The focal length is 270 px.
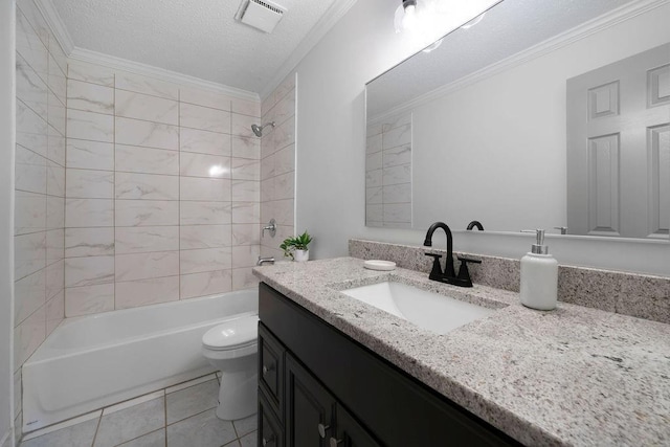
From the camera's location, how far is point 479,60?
92 cm

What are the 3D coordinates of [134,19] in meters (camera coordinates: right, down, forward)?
(-1.22, -1.25, 1.63)

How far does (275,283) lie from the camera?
89 centimetres

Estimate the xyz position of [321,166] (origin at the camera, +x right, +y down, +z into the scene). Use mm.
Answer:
(-84, -364, 1719)

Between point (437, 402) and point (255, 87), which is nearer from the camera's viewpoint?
point (437, 402)

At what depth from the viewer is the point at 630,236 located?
2.09ft

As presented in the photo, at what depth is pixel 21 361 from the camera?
1360mm

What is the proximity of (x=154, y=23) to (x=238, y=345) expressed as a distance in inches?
80.0

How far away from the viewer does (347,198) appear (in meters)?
1.51

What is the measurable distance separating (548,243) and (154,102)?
9.19ft

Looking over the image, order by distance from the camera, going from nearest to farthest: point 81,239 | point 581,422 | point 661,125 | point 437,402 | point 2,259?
point 581,422, point 437,402, point 661,125, point 2,259, point 81,239

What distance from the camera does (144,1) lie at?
1.49m

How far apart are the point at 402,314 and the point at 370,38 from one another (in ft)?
4.32

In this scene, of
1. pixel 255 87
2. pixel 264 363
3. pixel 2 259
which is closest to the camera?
pixel 264 363

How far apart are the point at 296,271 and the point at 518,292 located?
0.73 metres

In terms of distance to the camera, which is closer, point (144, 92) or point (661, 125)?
point (661, 125)

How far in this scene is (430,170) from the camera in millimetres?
1075

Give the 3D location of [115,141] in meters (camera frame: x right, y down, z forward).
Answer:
(-1.73, -0.64, 2.11)

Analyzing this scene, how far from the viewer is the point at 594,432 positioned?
0.86 feet

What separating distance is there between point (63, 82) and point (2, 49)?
80cm

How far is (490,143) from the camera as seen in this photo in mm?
886

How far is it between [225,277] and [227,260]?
0.57ft
